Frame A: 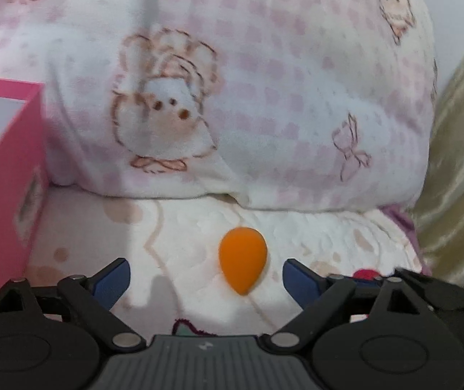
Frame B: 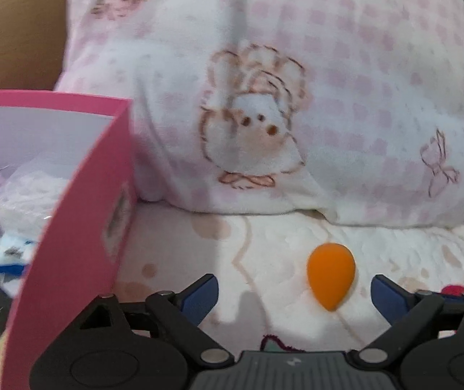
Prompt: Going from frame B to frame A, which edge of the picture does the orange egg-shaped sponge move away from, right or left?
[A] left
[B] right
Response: [B] right

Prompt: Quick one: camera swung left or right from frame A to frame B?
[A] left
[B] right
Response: [A] left

